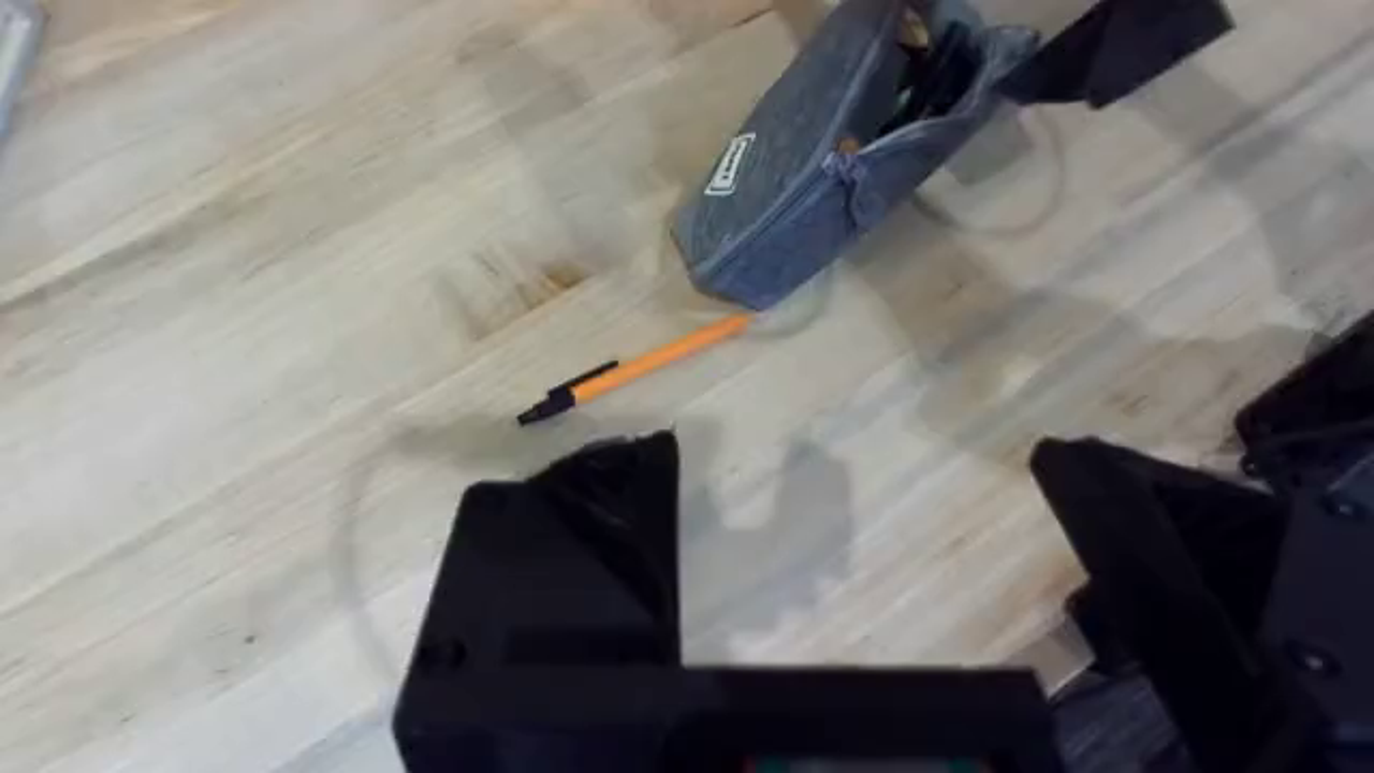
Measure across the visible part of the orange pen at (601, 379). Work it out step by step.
True span ~ 14.6 cm
Edge pixels: (517, 417), (748, 314)
Span in pixels = sqrt((748 - 517)**2 + (417 - 314)**2) = 253 px
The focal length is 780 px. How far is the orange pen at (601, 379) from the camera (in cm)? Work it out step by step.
Depth = focal length * true span / span in pixels = 780 * 14.6 / 253 = 45.0 cm
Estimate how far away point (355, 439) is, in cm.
42.2
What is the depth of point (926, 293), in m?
0.487
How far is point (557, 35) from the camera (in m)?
0.463
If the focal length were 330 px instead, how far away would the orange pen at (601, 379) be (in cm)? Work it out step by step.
Depth = focal length * true span / span in pixels = 330 * 14.6 / 253 = 19.0 cm
